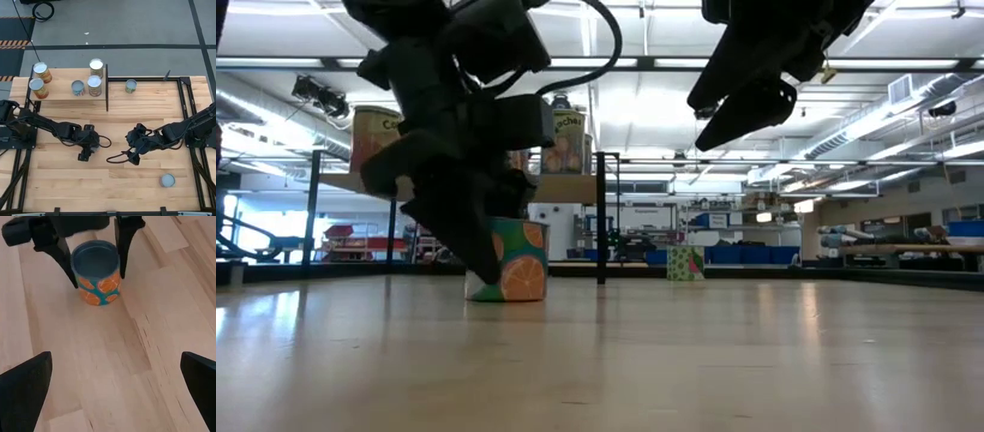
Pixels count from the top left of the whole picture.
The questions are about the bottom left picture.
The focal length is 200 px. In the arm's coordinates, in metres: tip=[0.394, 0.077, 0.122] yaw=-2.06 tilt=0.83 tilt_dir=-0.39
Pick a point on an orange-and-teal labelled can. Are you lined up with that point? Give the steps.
Orange-and-teal labelled can: at (98, 274)
Spot straight below the gripper: (123, 392)
Offset right in the picture ≈ -0.024 m
Offset up in the picture ≈ 0.131 m
Picture right, in the arm's axes = (cos(yaw), sin(yaw)) = (cos(-2.06), sin(-2.06)) = (-0.470, -0.883)
Picture up, in the arm's axes = (-sin(yaw), cos(yaw)) = (0.883, -0.470)
Move = offset right × picture right + offset up × picture up = -0.024 × (-0.470, -0.883) + 0.131 × (0.883, -0.470) = (0.127, -0.040) m
Goal = tip + move = (0.394, 0.077) + (0.127, -0.040) = (0.521, 0.037) m
Distance to move = √(0.127² + (-0.040)²) = 0.133 m
Lined up (within 0.02 m)? 0.133 ≥ 0.02, so no
